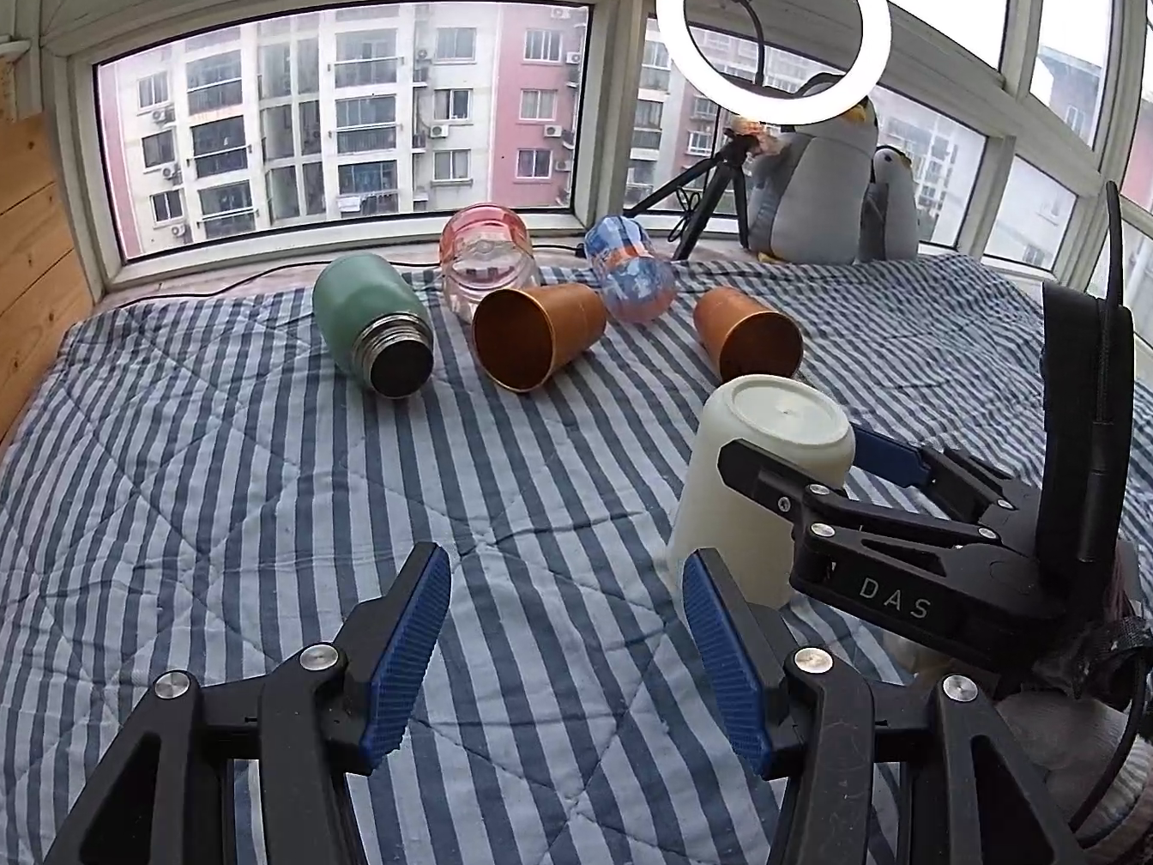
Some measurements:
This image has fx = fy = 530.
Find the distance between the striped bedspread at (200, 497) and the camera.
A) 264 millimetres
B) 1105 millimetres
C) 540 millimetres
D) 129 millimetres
A
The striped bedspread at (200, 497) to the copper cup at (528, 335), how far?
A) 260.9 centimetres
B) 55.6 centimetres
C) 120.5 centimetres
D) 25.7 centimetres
D
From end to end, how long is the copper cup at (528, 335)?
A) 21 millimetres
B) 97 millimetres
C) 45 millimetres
B
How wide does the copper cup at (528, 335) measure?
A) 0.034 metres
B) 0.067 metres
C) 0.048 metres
B
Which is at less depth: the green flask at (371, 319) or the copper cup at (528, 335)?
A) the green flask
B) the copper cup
A
